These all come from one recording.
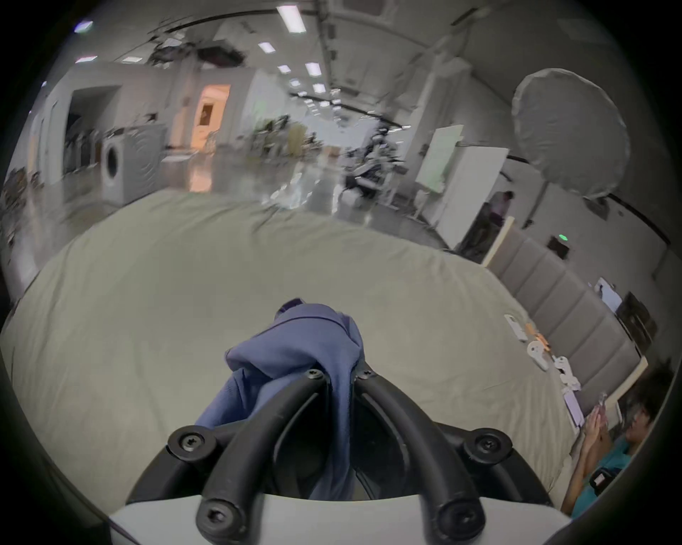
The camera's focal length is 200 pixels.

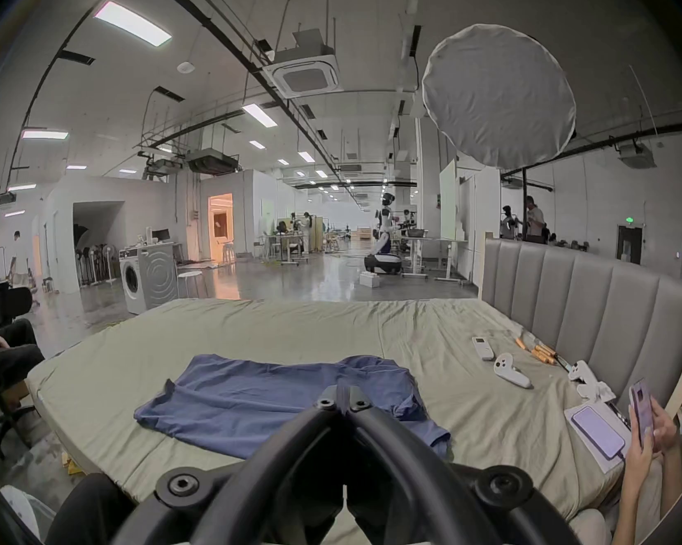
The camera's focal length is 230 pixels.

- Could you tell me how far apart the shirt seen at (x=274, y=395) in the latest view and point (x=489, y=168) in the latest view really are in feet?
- ~10.9 ft
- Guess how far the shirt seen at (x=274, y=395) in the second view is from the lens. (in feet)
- ~1.6 ft
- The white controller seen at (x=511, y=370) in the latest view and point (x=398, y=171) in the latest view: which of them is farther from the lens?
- point (x=398, y=171) in the latest view
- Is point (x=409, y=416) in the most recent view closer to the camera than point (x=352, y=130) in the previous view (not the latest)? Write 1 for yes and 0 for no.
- 1
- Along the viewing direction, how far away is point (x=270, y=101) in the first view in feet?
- ~15.5 ft
